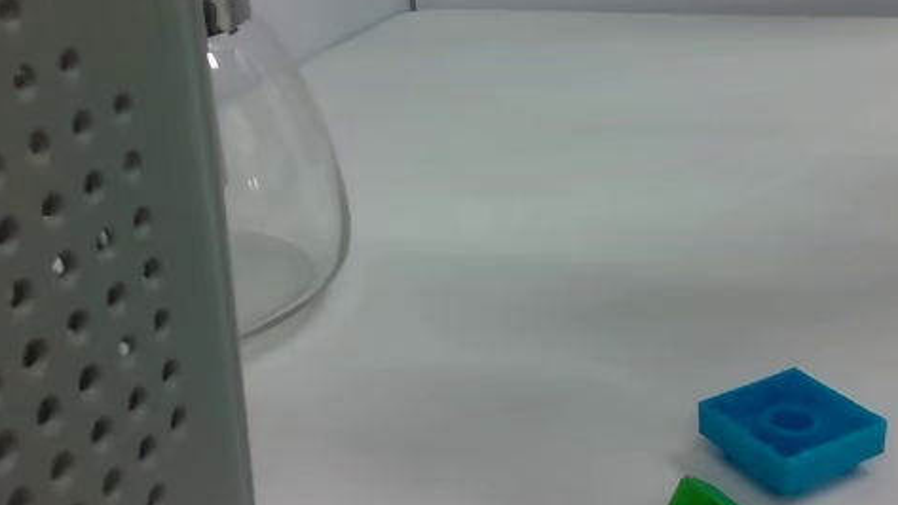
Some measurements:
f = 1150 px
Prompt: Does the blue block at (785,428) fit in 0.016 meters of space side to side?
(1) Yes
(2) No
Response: 2

